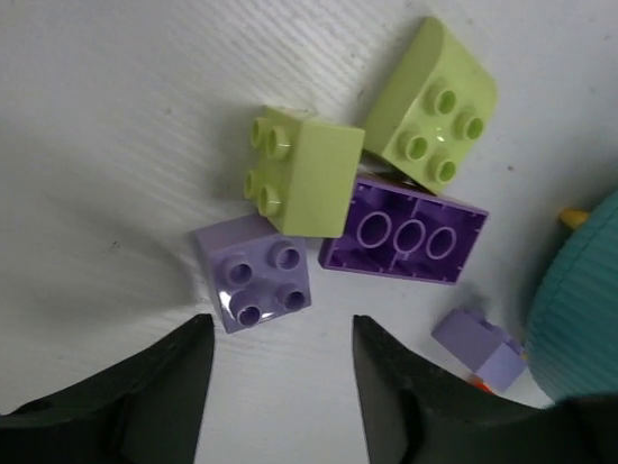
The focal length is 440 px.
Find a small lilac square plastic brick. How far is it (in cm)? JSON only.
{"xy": [255, 273], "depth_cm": 13.6}
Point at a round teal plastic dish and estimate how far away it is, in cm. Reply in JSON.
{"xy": [598, 303], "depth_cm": 18.9}
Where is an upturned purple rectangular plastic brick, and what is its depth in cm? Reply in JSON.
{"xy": [405, 238], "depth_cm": 15.9}
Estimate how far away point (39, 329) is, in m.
0.139
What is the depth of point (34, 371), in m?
0.144
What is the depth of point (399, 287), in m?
0.195
